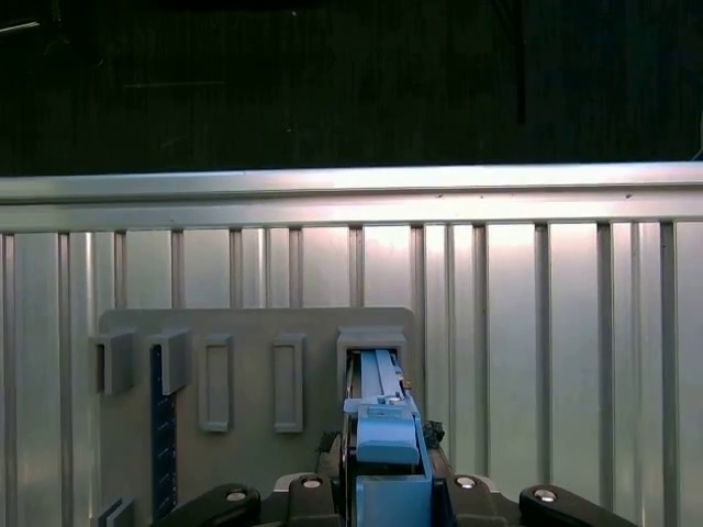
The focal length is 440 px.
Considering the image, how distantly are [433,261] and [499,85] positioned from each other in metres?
0.975

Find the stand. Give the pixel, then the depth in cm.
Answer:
(252, 383), 27.5 cm

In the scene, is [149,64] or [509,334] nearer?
[509,334]

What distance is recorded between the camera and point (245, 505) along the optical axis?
0.337ft

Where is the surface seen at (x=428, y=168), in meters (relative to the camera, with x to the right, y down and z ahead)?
(0.051, -0.065, 0.281)

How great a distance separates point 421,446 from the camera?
135 mm

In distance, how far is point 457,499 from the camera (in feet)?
0.351

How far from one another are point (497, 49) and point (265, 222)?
104.3 cm

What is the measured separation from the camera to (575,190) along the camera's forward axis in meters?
0.278

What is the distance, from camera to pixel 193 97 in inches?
43.85

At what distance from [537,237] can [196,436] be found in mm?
255

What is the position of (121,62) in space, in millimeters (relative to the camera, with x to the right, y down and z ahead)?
(-593, -539, 1118)

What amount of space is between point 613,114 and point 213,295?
1.158 meters

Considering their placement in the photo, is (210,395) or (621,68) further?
(621,68)

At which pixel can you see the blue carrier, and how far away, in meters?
[386,434], 0.134 meters

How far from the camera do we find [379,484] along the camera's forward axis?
0.122m

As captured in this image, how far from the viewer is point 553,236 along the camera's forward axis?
279 millimetres

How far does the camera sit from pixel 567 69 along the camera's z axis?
1.077m
